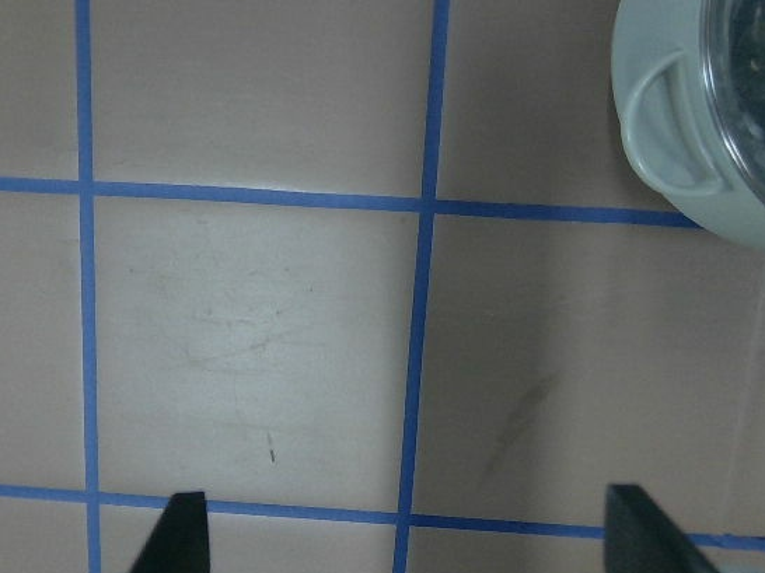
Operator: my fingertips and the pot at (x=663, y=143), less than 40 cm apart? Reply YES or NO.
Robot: YES
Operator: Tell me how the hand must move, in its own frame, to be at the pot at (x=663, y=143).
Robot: right: 15.1 cm, up: 10.5 cm, forward: 19.0 cm
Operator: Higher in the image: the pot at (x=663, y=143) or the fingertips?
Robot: the pot at (x=663, y=143)
